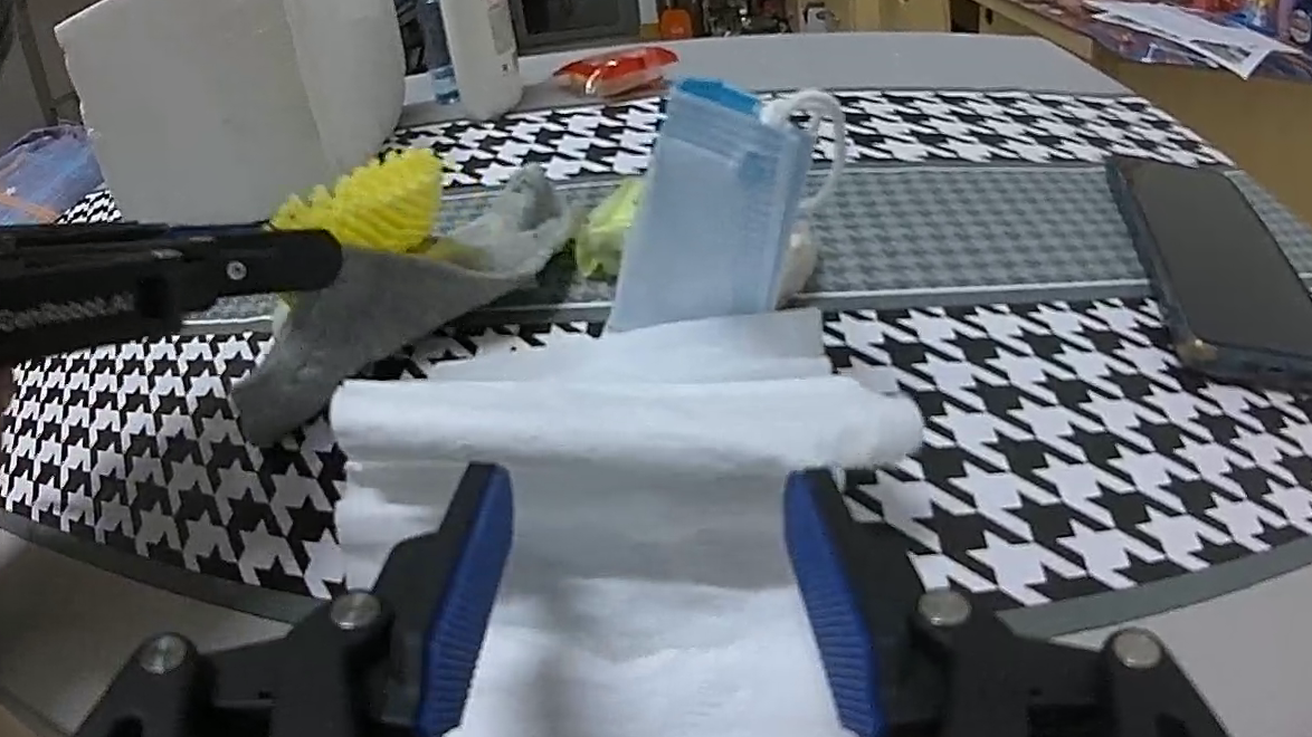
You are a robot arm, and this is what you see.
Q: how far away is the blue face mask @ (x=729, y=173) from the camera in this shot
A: 15.8 centimeters
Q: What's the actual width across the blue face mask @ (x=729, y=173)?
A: 3.7 centimeters
